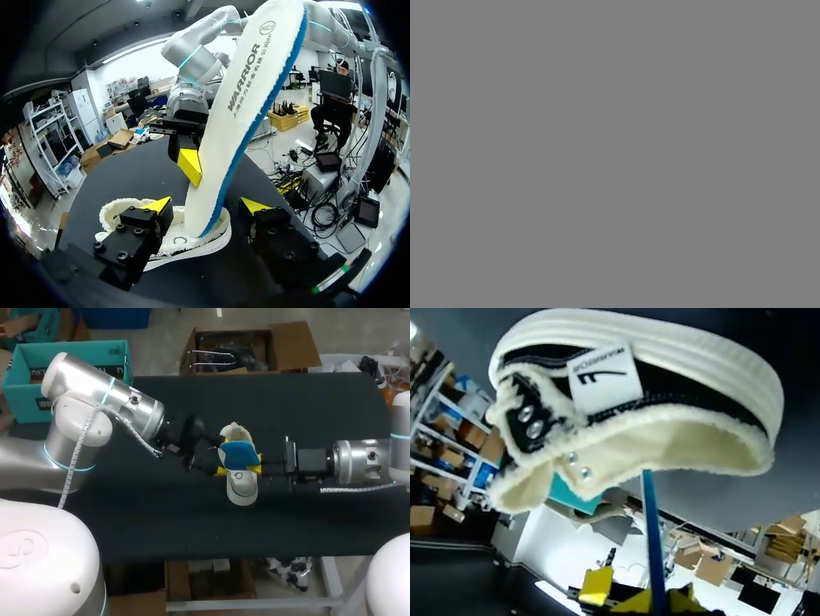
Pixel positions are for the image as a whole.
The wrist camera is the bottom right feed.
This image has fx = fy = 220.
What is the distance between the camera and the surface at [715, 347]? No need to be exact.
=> approximately 0.1 m
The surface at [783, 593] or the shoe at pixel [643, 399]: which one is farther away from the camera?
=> the surface at [783, 593]
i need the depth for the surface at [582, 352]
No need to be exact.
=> approximately 0.1 m
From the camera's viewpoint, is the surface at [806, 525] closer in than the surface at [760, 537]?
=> no
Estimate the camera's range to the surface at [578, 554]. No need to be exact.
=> approximately 3.6 m
